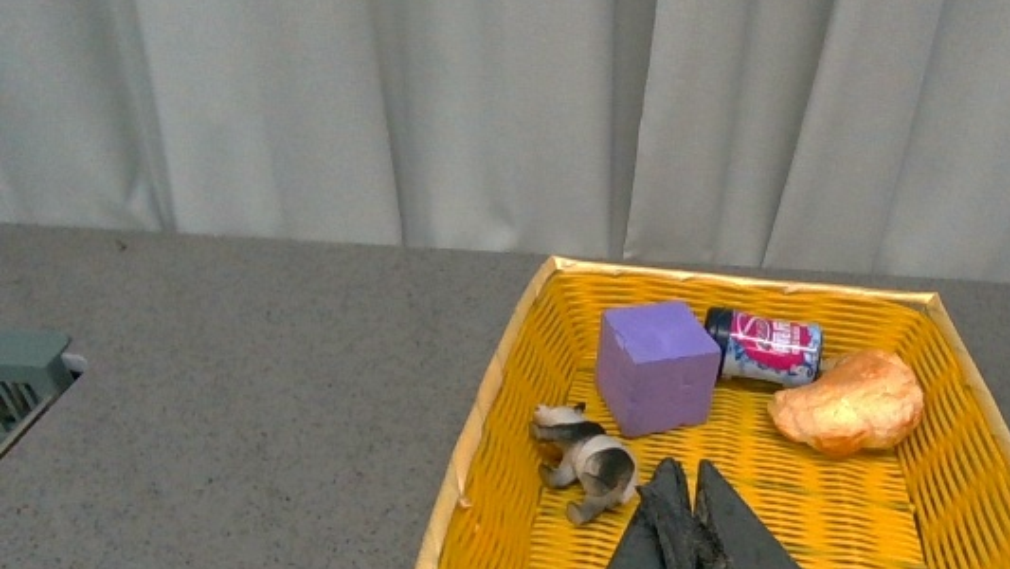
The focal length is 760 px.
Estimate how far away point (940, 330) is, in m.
0.500
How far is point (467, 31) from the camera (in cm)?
58.1
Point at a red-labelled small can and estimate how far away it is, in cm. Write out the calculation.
Location: (777, 351)
Endpoints: (758, 378), (765, 318)
Size in the image = sqrt((765 - 758)**2 + (378 - 318)**2) = 60 px
Actual size ~ 4.1 cm
Depth = focal length * actual size / size in the image = 760 * 4.1 / 60 = 51.9 cm
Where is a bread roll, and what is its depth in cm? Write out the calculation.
Location: (865, 404)
Endpoints: (796, 440), (914, 375)
Size in the image = sqrt((914 - 796)**2 + (440 - 375)**2) = 135 px
Actual size ~ 8.4 cm
Depth = focal length * actual size / size in the image = 760 * 8.4 / 135 = 47.3 cm
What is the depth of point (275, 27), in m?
0.565
